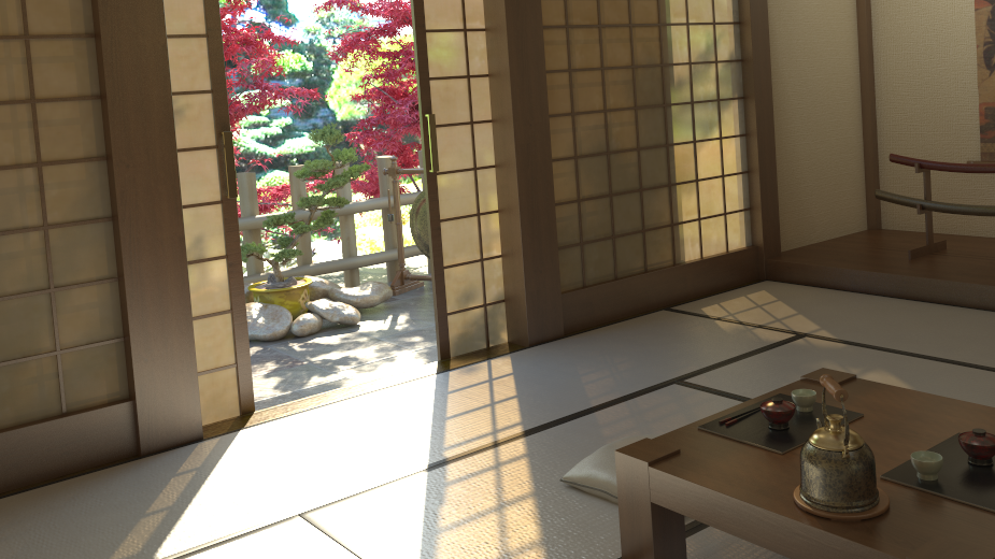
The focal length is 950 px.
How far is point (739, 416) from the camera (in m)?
2.894
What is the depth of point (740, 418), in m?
2.880
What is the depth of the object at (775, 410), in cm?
277.9
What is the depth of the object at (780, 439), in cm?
283.4
